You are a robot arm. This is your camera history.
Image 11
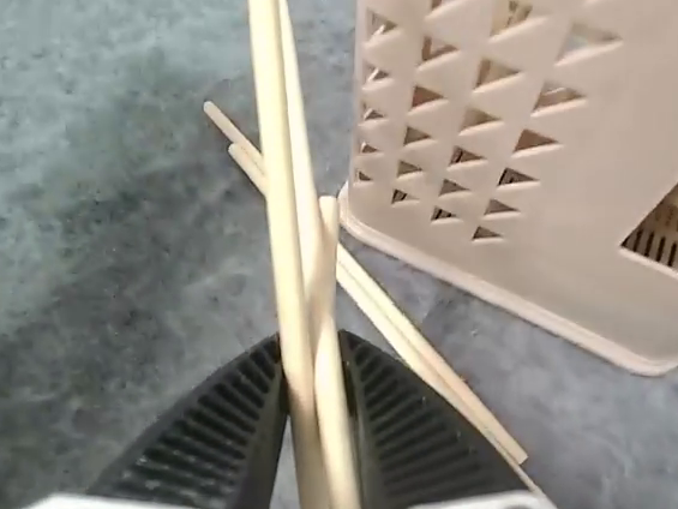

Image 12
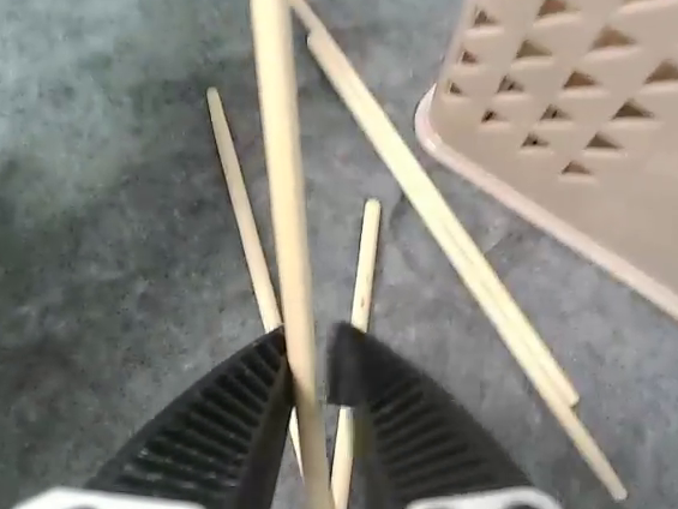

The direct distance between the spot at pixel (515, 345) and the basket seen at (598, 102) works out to 8.1 centimeters.
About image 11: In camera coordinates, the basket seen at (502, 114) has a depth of 14.6 centimeters.
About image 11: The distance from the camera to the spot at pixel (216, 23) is 28.5 centimeters.
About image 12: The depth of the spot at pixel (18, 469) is 16.4 centimeters.
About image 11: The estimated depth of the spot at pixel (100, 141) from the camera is 23.9 centimeters.
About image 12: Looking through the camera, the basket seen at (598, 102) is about 15.0 centimeters away.
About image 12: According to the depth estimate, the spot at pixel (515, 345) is 18.5 centimeters from the camera.
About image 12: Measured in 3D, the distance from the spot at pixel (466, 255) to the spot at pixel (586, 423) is 6.6 centimeters.
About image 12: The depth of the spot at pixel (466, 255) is 19.4 centimeters.
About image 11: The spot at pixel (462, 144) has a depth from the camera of 16.3 centimeters.
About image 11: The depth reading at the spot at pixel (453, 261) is 21.0 centimeters.
